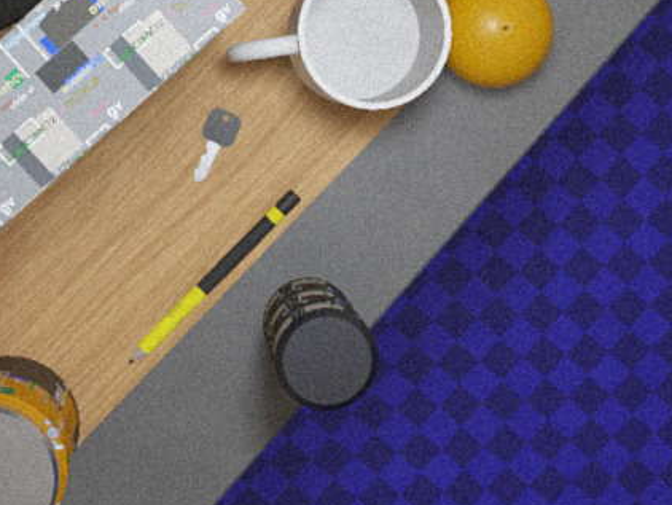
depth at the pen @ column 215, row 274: 0.99 meters
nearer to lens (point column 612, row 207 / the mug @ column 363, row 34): The mug @ column 363, row 34
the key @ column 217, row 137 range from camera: 0.99 meters
